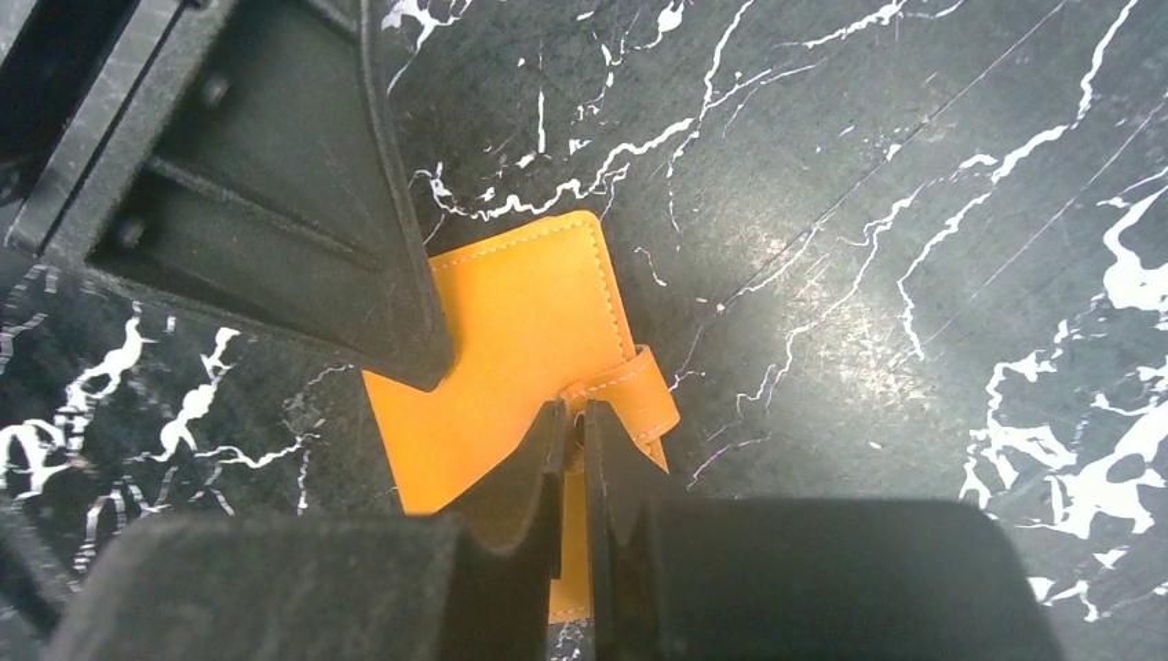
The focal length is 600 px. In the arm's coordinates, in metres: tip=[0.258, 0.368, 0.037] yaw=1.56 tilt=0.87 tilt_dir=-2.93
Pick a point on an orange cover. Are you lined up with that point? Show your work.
Orange cover: at (546, 347)
Spot straight below the gripper: (597, 400)
Offset right in the image ≈ -0.010 m
Offset up in the image ≈ 0.016 m
Image right, in the arm's axes = (cos(yaw), sin(yaw)) = (cos(1.56), sin(1.56)) = (0.011, 1.000)
Image up, in the arm's axes = (-sin(yaw), cos(yaw)) = (-1.000, 0.011)
Move = offset right × image right + offset up × image up = -0.010 × (0.011, 1.000) + 0.016 × (-1.000, 0.011) = (-0.016, -0.010) m
Goal = tip + move = (0.258, 0.368) + (-0.016, -0.010) = (0.242, 0.358) m
Length of the move = √((-0.016)² + (-0.010)²) = 0.019 m
Lined up (within 0.02 m)? 0.019 < 0.02, so yes
